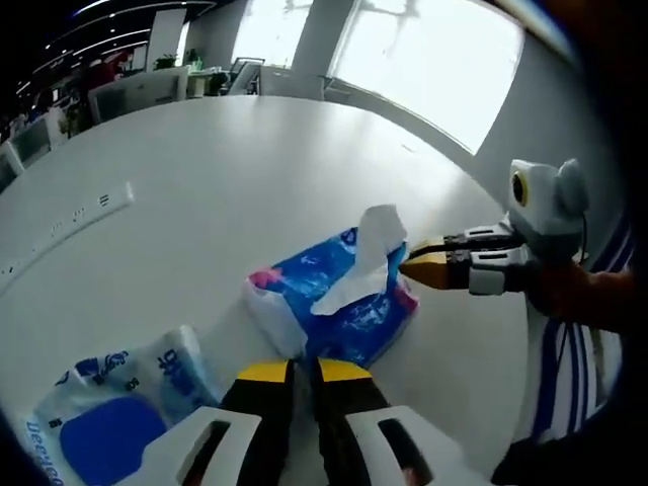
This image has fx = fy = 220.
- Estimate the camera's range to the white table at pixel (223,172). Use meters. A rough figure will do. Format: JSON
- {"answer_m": 0.27}
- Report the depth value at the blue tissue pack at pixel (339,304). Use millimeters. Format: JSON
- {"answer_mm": 127}
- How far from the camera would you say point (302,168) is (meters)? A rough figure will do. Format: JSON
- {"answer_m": 0.31}
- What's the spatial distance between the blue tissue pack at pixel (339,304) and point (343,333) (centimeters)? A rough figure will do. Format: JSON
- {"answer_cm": 2}
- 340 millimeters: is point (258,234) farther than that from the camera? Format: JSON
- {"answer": false}
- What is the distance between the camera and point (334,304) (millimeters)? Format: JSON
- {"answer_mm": 126}
